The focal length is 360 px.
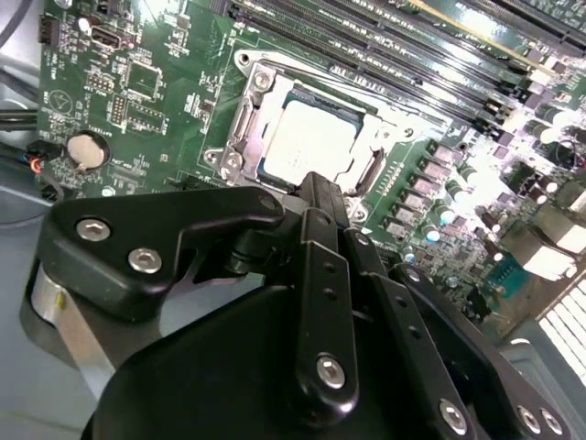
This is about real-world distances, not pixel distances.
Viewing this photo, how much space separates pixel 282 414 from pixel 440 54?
0.176 meters

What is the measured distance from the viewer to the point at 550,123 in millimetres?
185

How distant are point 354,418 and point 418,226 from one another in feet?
0.581

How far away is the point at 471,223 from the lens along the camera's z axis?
0.224 meters

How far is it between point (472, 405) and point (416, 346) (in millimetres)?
28

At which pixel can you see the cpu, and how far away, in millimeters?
(309, 137), 191 millimeters

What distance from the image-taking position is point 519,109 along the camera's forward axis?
0.172m

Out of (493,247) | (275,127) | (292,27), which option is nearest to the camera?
(292,27)

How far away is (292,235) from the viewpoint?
4.63 inches

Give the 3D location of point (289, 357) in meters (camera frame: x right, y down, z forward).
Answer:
(0.000, 0.026, 0.067)

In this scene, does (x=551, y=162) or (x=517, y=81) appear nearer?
(x=517, y=81)

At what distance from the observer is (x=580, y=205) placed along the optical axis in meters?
0.198

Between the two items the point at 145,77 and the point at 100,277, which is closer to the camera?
the point at 100,277

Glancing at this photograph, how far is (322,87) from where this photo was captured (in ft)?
0.604

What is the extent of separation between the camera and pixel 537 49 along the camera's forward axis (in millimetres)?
173

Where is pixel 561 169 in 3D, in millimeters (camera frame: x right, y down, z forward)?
(153, -27, 204)

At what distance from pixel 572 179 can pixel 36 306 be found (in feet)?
0.841

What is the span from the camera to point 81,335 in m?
0.069
